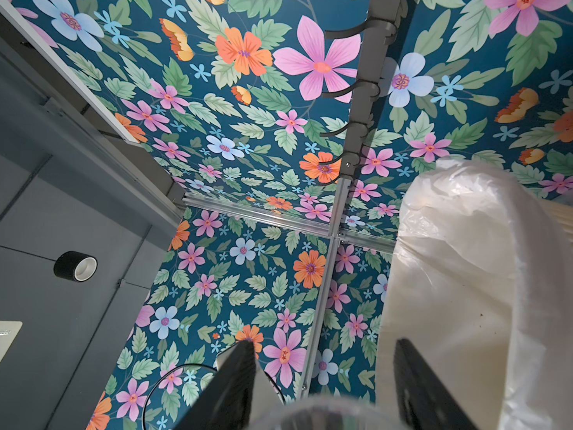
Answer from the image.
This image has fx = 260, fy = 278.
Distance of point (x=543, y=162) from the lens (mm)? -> 379 millimeters
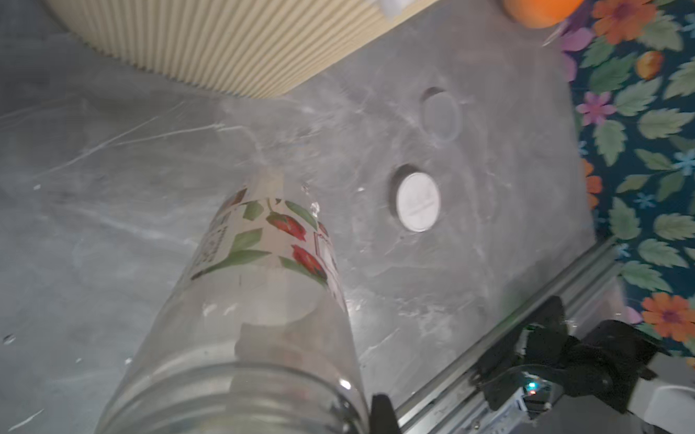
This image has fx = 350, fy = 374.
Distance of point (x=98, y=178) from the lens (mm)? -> 265 millimeters
